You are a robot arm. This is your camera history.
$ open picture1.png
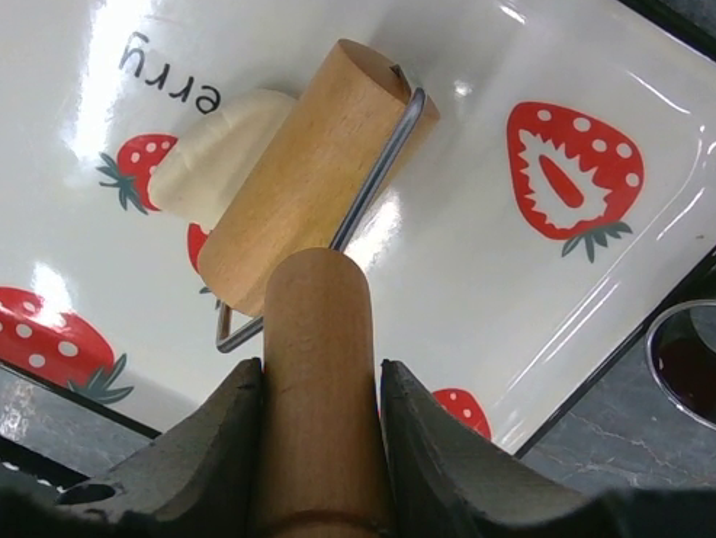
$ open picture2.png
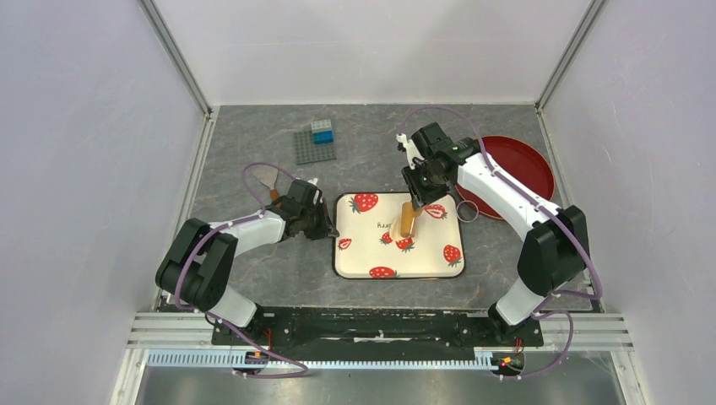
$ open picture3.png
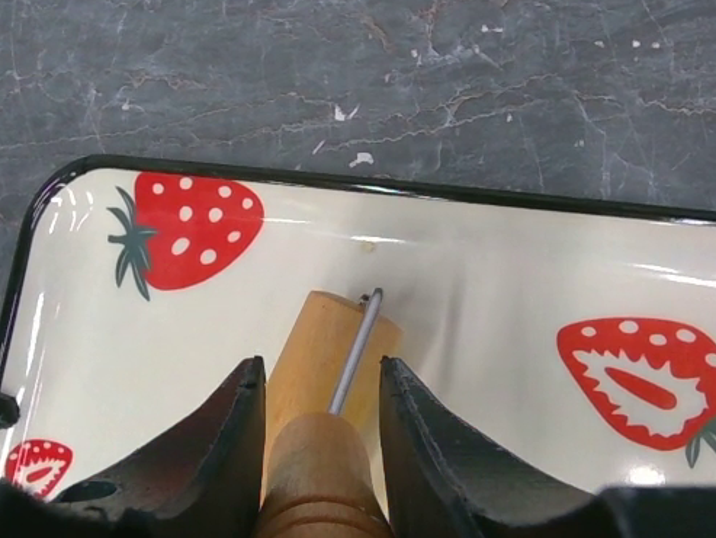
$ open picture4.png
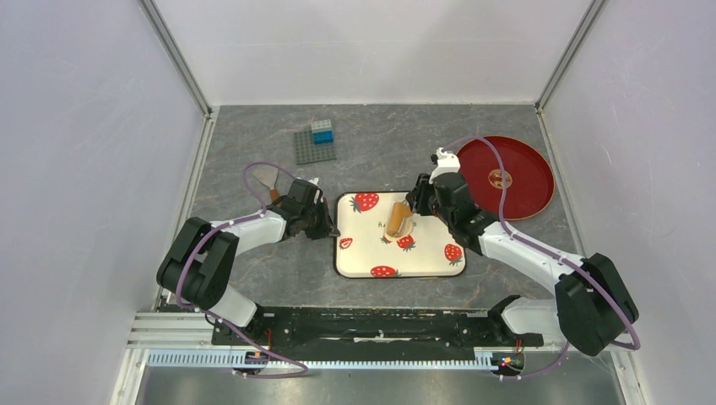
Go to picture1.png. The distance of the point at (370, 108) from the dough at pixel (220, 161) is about 7.2 cm.
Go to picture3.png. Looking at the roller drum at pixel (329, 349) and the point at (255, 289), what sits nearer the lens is the roller drum at pixel (329, 349).
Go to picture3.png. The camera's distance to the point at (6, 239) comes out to 33.6 cm.
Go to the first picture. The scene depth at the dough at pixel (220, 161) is 23.7 cm.
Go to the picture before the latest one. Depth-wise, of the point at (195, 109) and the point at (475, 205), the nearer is the point at (475, 205).
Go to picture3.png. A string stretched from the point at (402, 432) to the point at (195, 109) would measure 25.8 cm.
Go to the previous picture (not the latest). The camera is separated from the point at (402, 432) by 9.7 cm.
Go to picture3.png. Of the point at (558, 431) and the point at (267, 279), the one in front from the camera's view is the point at (558, 431).
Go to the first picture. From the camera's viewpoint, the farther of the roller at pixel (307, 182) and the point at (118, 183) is the point at (118, 183).
